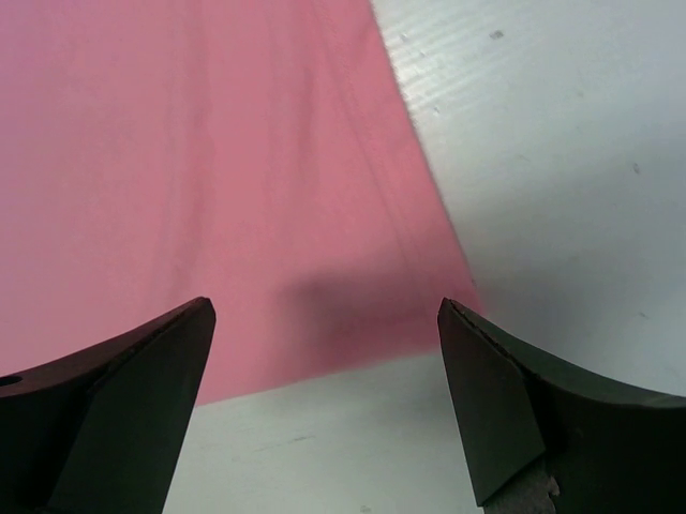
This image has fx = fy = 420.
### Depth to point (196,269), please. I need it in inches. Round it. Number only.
8

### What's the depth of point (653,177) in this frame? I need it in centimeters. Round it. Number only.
16

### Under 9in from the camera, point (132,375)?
Yes.

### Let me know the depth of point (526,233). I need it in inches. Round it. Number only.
7

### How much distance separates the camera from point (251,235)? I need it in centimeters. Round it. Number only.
20

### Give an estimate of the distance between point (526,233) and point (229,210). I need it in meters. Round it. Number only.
0.13

